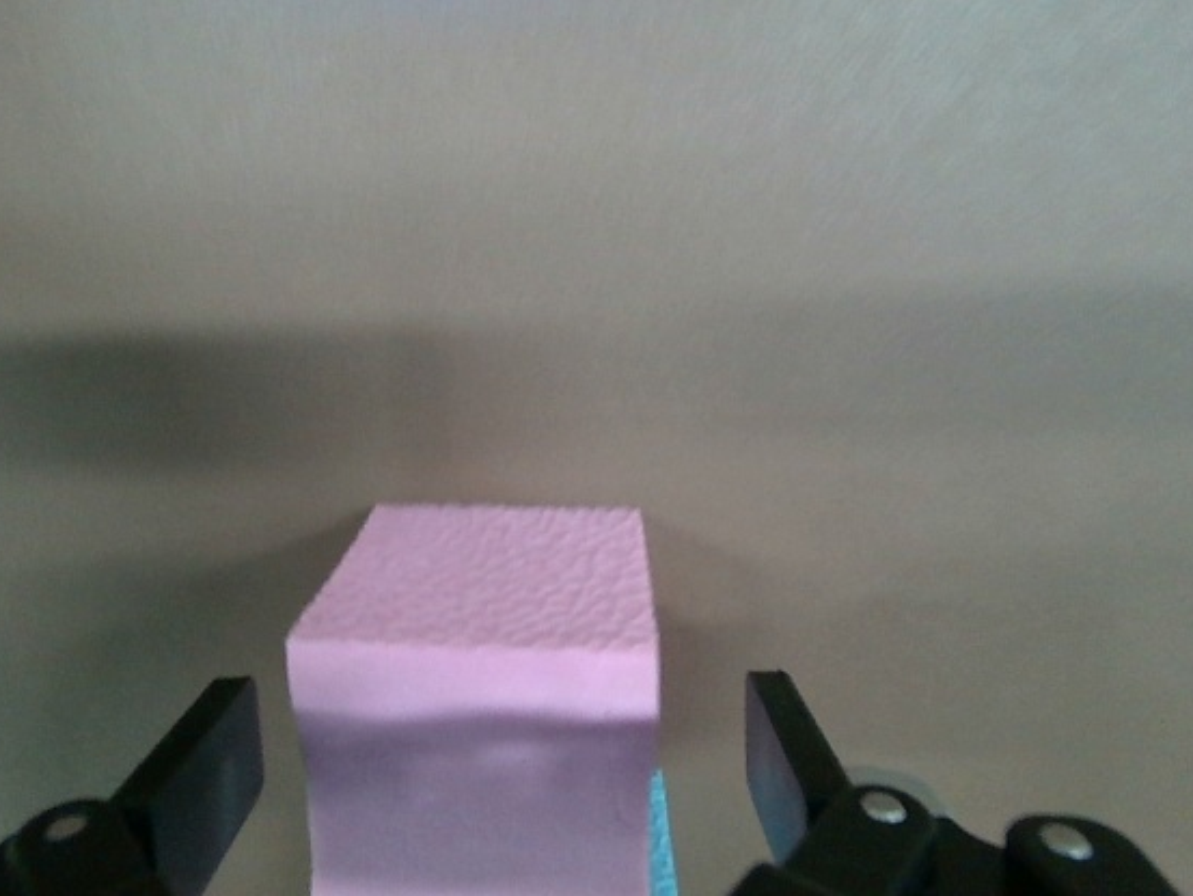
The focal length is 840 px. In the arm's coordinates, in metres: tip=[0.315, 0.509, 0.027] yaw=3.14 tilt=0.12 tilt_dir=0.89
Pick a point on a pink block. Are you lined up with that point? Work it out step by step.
Pink block: at (484, 605)
Going straight down, the gripper lands at: (506, 685)
Error right in the image ≈ -0.001 m
Error up in the image ≈ 0.024 m
Image right, in the arm's axes = (cos(yaw), sin(yaw)) = (cos(3.14), sin(3.14)) = (-1.000, 0.002)
Image up, in the arm's axes = (-sin(yaw), cos(yaw)) = (-0.002, -1.000)
Move = error right · image right + error up · image up = -0.001 · (-1.000, 0.002) + 0.024 · (-0.002, -1.000) = (0.001, -0.024) m
Target = tip + move = (0.315, 0.509) + (0.001, -0.024) = (0.316, 0.485) m
Length of the move = √(0.001² + (-0.024)²) = 0.024 m
Lined up (within 0.02 m)? 0.024 ≥ 0.02, so no
